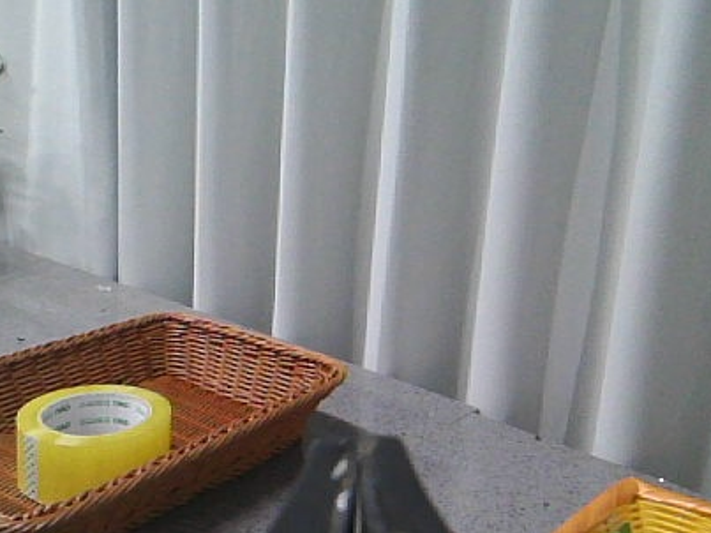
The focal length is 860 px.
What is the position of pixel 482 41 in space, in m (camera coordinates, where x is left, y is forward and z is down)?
(-0.120, 0.818, -0.213)

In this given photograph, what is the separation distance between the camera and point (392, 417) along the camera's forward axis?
2.700 ft

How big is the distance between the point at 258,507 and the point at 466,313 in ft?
1.10

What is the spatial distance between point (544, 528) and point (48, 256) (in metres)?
0.87

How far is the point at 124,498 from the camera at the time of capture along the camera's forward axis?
1.827 feet

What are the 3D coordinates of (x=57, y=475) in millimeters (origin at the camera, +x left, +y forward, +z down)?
(206, 602, 144)

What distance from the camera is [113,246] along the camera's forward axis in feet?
3.85

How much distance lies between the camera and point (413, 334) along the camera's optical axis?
3.001 feet

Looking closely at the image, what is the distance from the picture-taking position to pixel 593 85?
0.76m

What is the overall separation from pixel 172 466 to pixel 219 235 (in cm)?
48.3

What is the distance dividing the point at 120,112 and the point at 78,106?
0.08 meters

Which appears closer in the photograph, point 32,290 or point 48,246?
point 32,290

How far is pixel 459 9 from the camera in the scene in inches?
31.63

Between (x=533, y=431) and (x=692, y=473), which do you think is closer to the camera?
(x=692, y=473)

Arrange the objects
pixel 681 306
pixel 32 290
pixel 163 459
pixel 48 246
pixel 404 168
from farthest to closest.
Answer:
pixel 48 246
pixel 32 290
pixel 404 168
pixel 681 306
pixel 163 459

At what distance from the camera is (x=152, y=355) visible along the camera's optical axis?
2.764 ft

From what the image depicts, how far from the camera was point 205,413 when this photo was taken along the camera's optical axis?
773 mm

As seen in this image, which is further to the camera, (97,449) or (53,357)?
(53,357)

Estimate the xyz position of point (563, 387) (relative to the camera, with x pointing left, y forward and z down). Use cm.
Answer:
(-20.0, 83.0, 11.6)

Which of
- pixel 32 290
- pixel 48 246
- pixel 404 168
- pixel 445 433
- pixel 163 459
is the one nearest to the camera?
pixel 163 459

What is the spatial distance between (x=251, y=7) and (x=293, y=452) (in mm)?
499

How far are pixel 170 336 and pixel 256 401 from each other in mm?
128

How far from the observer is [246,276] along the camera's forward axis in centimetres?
105.3
